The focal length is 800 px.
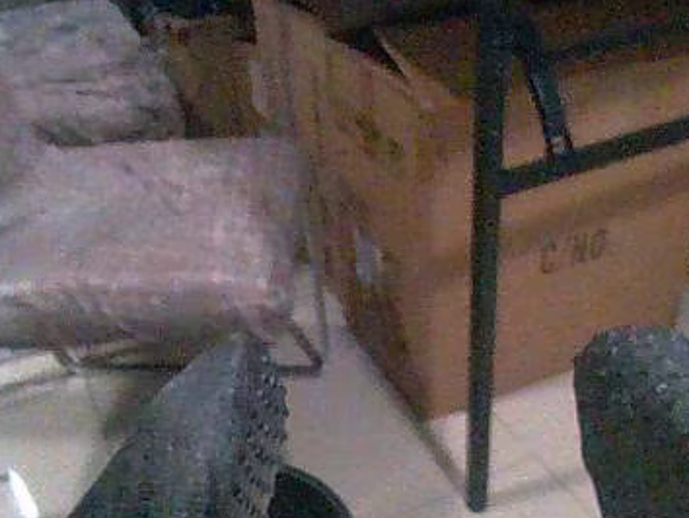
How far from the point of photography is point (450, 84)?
92.5 centimetres

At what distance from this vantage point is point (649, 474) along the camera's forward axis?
7.9cm

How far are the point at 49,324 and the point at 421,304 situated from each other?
0.474m

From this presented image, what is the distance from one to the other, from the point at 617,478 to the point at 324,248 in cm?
128.7

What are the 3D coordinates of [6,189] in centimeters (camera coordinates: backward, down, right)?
(-99.3, -8.4, -41.7)

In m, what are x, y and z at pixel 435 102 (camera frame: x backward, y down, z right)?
(-0.915, -0.178, 0.103)

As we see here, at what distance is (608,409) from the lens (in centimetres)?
9.1

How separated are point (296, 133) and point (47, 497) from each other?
2.271 feet

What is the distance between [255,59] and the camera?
1616mm

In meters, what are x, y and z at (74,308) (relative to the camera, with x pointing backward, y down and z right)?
(-0.804, 0.051, -0.272)

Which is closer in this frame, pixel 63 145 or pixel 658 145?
pixel 658 145

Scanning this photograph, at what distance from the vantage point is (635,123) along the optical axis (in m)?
1.006

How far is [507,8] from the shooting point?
69.8cm

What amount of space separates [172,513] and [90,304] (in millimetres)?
773

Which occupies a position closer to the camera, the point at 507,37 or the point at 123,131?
the point at 507,37

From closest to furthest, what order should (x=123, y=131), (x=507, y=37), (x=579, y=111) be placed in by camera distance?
(x=507, y=37) → (x=579, y=111) → (x=123, y=131)

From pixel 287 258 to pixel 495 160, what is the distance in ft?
0.802

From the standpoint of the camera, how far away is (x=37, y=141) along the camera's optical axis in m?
1.101

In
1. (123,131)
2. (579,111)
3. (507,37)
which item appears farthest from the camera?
(123,131)

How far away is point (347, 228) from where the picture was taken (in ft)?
4.086

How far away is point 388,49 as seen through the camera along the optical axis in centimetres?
97.4

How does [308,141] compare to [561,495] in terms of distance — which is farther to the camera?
[308,141]

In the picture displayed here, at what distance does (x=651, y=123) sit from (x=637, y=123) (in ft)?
0.076
